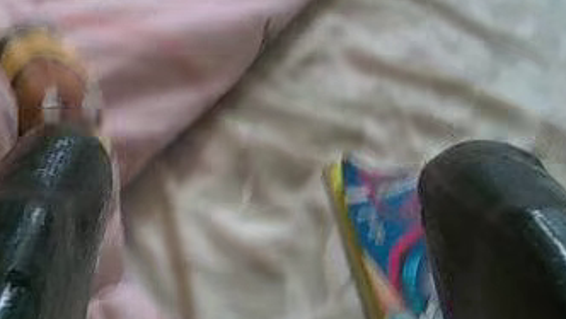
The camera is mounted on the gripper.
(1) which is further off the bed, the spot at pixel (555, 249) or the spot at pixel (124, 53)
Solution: spot at pixel (555, 249)
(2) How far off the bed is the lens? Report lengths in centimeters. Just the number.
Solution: 27.7
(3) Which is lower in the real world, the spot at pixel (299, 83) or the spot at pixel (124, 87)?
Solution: spot at pixel (299, 83)
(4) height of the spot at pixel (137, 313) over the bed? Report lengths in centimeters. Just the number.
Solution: 1.8
